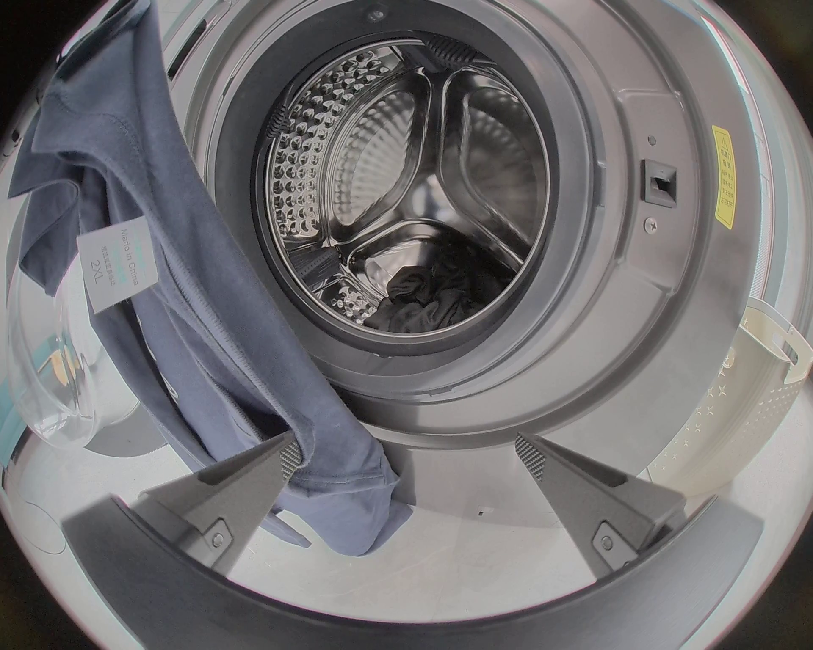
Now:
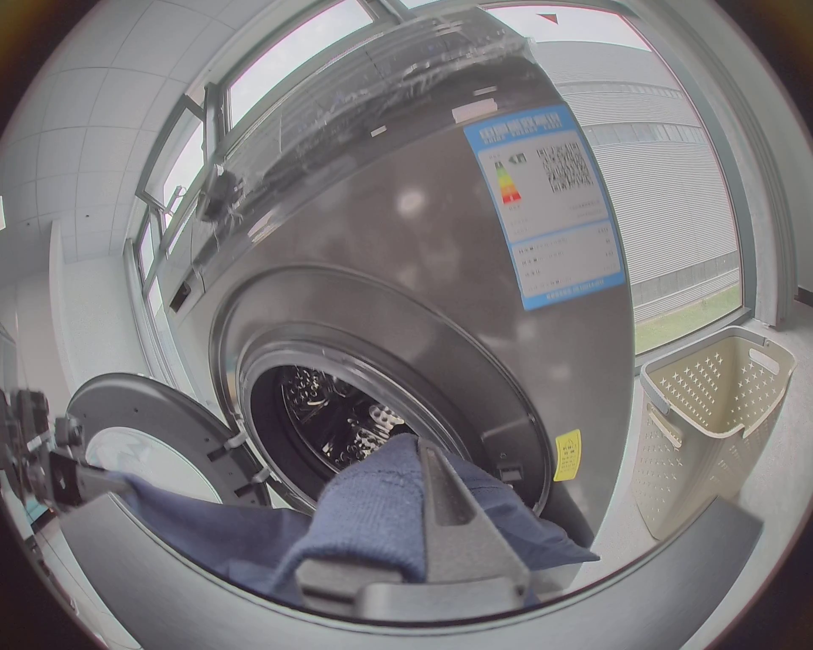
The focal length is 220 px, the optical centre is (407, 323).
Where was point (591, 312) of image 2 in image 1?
out of view
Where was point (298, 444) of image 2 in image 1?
[269, 246]
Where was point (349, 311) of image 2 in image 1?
out of view
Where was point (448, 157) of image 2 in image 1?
out of view
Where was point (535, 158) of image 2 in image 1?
out of view
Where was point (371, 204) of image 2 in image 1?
out of view
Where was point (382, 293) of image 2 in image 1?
out of view
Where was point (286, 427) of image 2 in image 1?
[259, 214]
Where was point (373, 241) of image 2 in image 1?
out of view
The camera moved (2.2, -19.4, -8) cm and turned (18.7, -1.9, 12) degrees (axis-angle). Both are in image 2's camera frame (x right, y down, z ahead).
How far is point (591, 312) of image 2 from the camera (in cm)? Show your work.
In image 1: out of view, so can't triangulate
Depth by eye ≈ 10.3 cm
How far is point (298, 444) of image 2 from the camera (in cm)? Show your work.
In image 1: (269, 246)
Lens distortion: too large to triangulate
Depth by eye ≈ 33.8 cm
